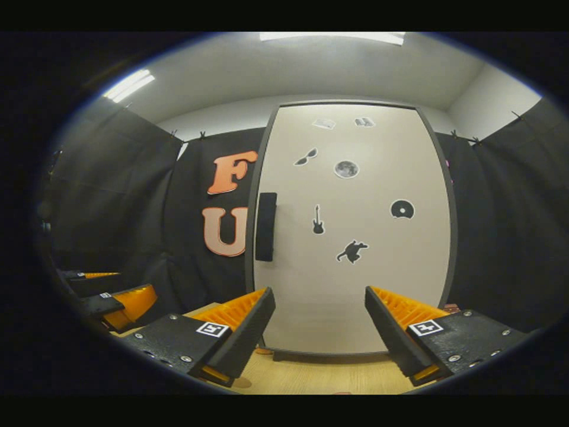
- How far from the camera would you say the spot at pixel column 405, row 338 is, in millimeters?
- Estimated at 57 millimeters.
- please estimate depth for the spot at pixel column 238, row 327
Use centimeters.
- Roughly 8.4 centimeters.
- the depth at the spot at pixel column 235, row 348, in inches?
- About 2.6 inches from the camera.
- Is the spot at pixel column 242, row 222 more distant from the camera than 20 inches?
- Yes
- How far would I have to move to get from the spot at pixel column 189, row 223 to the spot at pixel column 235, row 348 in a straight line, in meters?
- It's about 1.158 meters.
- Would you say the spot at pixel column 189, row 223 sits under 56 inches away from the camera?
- Yes
